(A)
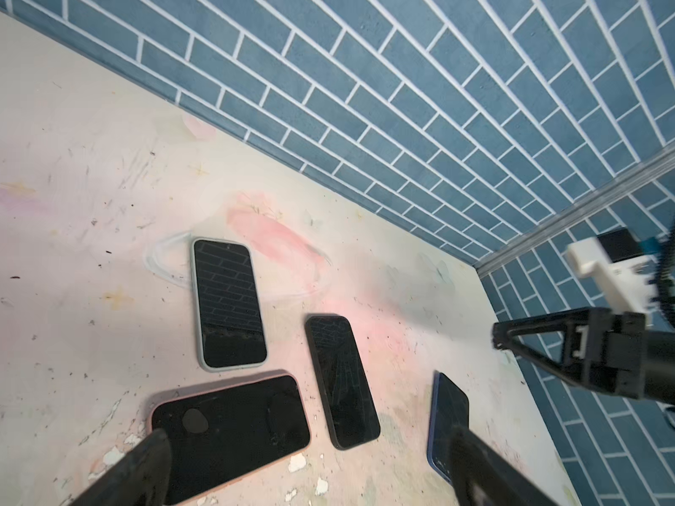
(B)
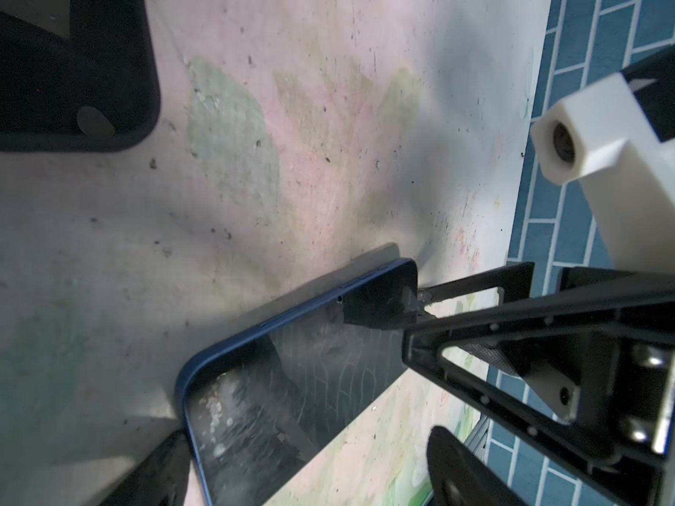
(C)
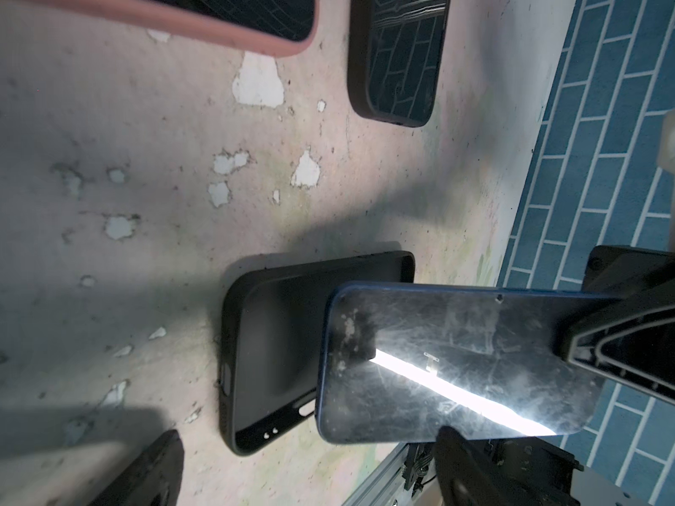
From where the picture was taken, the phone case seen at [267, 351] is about 11.5 cm away.
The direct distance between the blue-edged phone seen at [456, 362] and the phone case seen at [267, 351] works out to 8.8 cm.
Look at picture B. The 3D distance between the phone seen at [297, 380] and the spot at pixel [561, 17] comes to 67.0 cm.
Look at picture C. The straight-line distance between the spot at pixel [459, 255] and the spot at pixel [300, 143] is 27.5 cm.
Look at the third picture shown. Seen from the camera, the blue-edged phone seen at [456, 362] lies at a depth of 13.6 cm.
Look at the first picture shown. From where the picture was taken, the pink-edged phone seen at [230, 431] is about 23.6 cm away.
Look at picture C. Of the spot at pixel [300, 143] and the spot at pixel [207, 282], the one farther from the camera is the spot at pixel [300, 143].
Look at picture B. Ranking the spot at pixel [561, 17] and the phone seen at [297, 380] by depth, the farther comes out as the spot at pixel [561, 17].
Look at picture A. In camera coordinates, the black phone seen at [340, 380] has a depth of 34.7 cm.
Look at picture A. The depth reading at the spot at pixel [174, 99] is 47.2 cm.
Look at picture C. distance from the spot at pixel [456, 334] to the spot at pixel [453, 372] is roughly 1.8 cm
